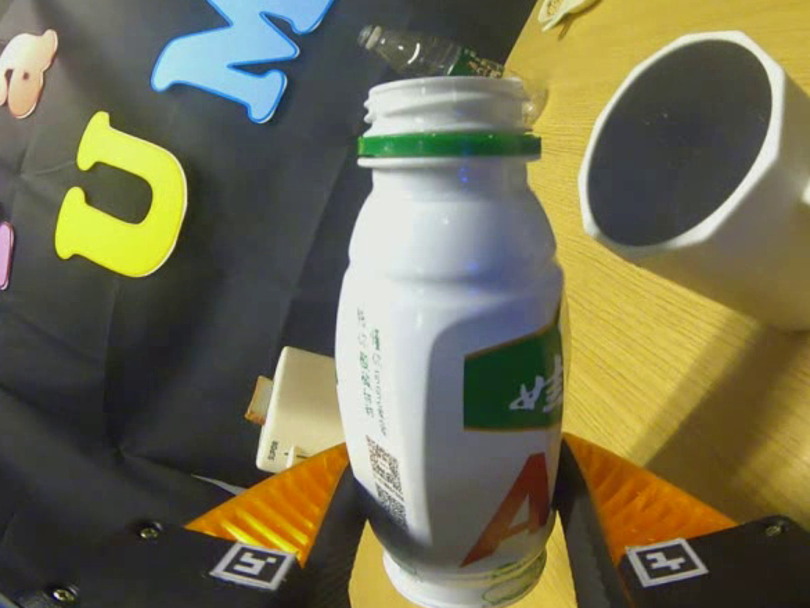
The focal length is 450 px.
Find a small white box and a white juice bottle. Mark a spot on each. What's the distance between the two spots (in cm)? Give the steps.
Small white box: pixel (299, 410), depth ≈ 46.1 cm
White juice bottle: pixel (457, 344), depth ≈ 8.2 cm
Gap in the image plane ≈ 27.3 cm
Depth gap = 46.1 - 8.2 = 37.9 cm
Straight-line distance = √(gap in the image plane² + depth gap²) = √(27.3² + 37.9²) = 46.7 cm
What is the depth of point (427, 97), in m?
0.083
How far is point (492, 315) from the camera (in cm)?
8.3
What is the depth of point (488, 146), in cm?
8.2
